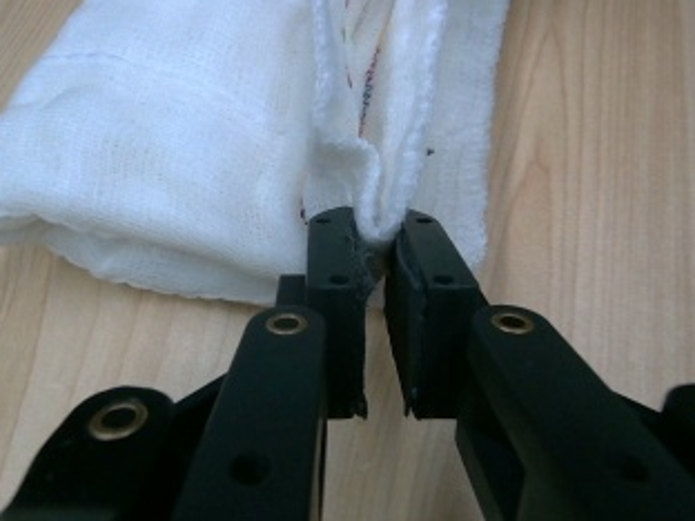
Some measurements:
depth check: pixel 497,410 vs pixel 544,110, which is farther pixel 544,110
depth check: pixel 526,23 vs pixel 417,221, which is farther pixel 526,23
depth check: pixel 27,92 vs pixel 591,112, which is farther pixel 591,112
What is the depth value of pixel 386,223 in centimeters? Digits only. 9.9
Can you estimate how far pixel 526,23 is from pixel 386,223 in centimeters? Digits only. 10.9
Checking: how far is pixel 497,410 from pixel 591,112 in centimeters? Digits only. 11.5
